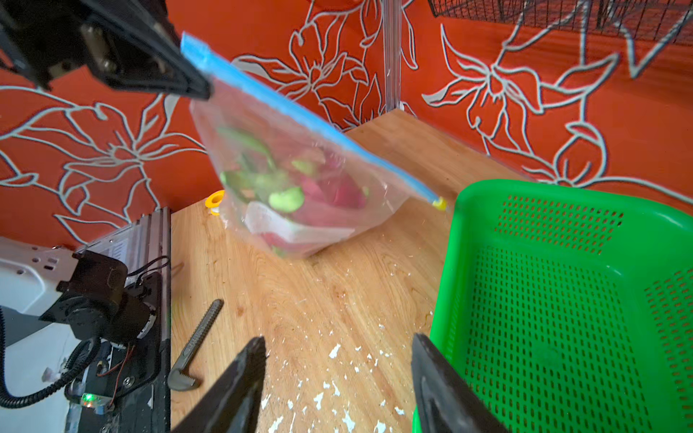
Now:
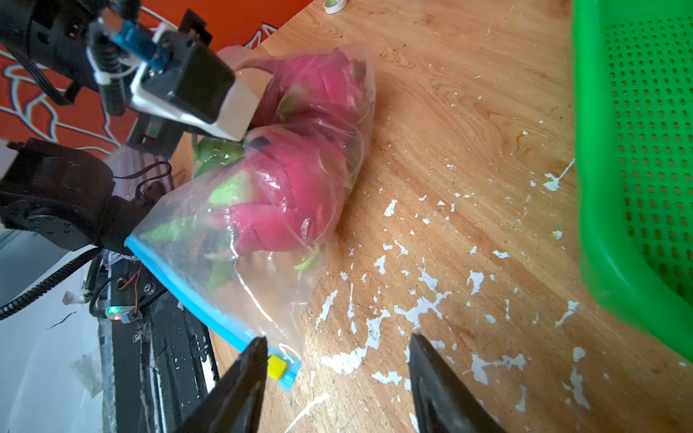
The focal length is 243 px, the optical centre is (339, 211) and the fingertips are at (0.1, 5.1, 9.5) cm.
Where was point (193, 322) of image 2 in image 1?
[158, 423]
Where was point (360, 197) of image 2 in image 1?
[316, 335]
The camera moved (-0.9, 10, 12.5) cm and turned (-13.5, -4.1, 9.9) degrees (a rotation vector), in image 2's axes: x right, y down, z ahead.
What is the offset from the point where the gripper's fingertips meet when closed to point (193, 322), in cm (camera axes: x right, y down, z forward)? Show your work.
Match in image 1: (158, 423)
Lens distortion: small, but non-square pixels can throw off triangulation
Estimated depth ≈ 27.4 cm
Right of the camera ≈ -16.5 cm
Down from the camera ≈ 11.8 cm
Offset = (right, down, depth) − fingertips = (-16.5, 11.8, 27.4) − (0.1, 5.1, 9.5) = (-16.6, 6.7, 17.9) cm
If I closed now, would that point be between the fingertips? no
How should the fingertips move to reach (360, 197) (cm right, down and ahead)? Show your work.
Match in image 1: (316, 335)
Lens distortion: small, but non-square pixels can throw off triangulation
Estimated depth ≈ 27.3 cm
Right of the camera ≈ 2.4 cm
Down from the camera ≈ -1.4 cm
Offset = (right, down, depth) − fingertips = (2.4, -1.4, 27.3) − (0.1, 5.1, 9.5) = (2.3, -6.5, 17.8) cm
If I closed now, would that point be between the fingertips? no
